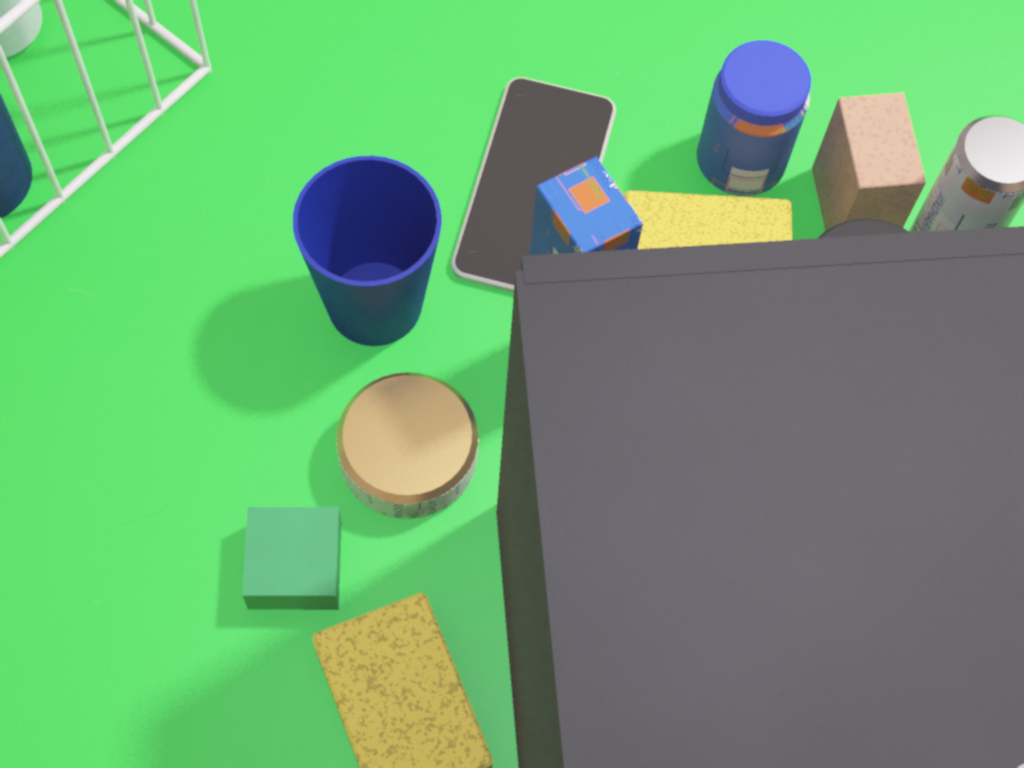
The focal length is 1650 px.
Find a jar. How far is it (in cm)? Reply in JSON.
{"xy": [753, 117], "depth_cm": 101.3}
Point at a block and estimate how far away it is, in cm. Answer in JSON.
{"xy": [292, 558], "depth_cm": 95.7}
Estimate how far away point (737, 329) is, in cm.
70.7
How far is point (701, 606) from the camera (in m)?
0.657
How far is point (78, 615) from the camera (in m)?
0.969
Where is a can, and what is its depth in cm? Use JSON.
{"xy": [407, 445], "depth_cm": 98.2}
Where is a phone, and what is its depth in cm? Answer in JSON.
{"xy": [520, 161], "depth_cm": 109.5}
